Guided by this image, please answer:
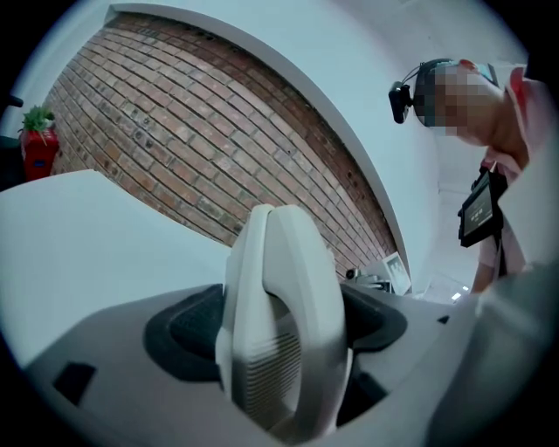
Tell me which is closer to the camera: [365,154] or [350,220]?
[365,154]

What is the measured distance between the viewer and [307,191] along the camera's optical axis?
59.9cm

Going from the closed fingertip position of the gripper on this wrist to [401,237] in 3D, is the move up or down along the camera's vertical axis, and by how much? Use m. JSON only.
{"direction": "down", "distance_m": 0.063}

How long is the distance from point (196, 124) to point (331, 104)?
530 mm

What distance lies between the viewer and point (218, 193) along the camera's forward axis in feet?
1.538

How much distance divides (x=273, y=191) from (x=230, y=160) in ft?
0.702

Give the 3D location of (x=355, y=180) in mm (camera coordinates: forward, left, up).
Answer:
(695, -446, 251)

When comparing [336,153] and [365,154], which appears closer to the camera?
[365,154]

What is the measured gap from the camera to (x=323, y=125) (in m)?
0.549

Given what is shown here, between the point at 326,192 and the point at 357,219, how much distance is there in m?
0.321

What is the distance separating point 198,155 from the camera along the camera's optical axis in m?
0.411

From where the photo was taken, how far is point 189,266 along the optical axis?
0.241 metres

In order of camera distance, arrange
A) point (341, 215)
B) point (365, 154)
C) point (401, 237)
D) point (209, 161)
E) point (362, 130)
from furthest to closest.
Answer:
point (401, 237) → point (341, 215) → point (365, 154) → point (362, 130) → point (209, 161)

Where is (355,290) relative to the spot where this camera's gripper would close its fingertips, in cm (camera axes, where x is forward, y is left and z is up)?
(-4.7, -3.4, 1.6)

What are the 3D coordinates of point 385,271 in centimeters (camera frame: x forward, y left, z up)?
(14.7, -14.5, -6.6)

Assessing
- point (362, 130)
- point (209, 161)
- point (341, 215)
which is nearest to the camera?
point (209, 161)

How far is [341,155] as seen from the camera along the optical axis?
0.624 metres

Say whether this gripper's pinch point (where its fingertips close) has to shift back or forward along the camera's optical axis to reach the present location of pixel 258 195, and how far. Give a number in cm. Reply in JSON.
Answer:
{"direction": "forward", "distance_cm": 41.4}

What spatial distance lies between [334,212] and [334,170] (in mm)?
222

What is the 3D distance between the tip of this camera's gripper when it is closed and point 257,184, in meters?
0.464

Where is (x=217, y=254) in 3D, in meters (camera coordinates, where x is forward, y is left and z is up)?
(0.331, 0.167, -0.086)

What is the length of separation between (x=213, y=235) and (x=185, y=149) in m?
0.347

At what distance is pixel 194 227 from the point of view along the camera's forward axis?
1.514 ft

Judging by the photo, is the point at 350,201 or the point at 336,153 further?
the point at 350,201

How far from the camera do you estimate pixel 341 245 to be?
0.764 m

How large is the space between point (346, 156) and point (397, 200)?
1.506 ft

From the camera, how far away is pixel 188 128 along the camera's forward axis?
371 mm
